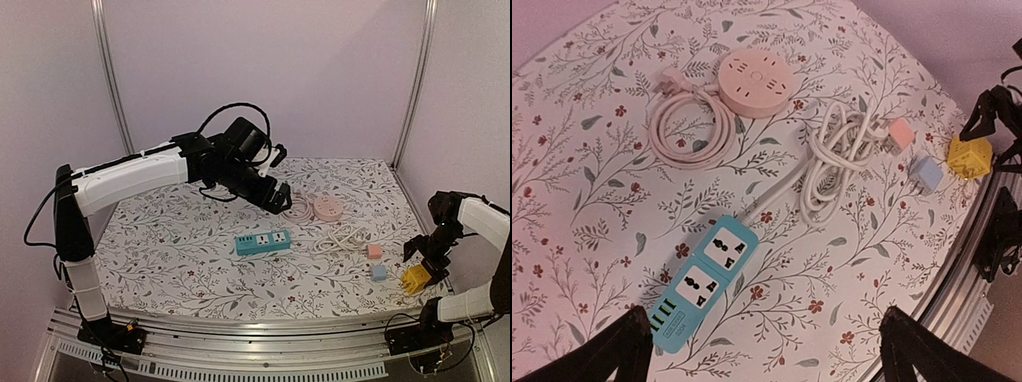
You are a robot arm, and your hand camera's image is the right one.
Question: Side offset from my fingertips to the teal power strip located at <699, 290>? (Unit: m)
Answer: 0.066 m to the left.

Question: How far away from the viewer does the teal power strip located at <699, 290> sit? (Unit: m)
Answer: 0.254 m from the camera.

